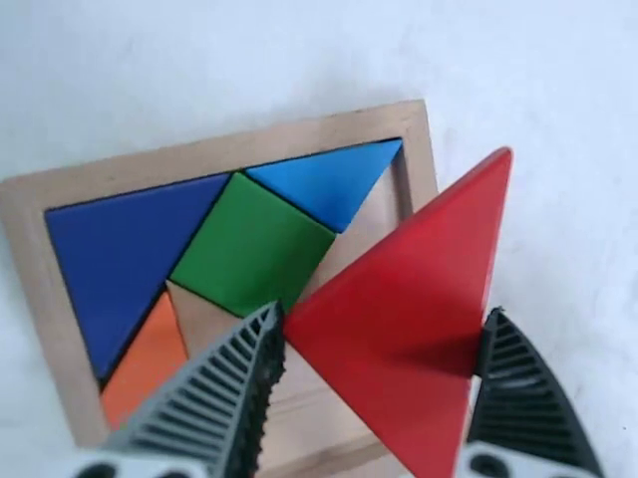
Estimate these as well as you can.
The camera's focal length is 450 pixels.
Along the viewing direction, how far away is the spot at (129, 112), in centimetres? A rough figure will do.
That's 13 cm.

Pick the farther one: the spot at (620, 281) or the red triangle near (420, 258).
The spot at (620, 281), by depth.

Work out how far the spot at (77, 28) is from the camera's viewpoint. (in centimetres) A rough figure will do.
Looks like 12 cm.

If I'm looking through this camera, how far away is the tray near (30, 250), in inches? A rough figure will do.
Roughly 5 in.

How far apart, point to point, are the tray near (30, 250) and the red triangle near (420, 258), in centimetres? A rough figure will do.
That's roughly 10 cm.

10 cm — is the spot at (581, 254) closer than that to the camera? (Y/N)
N

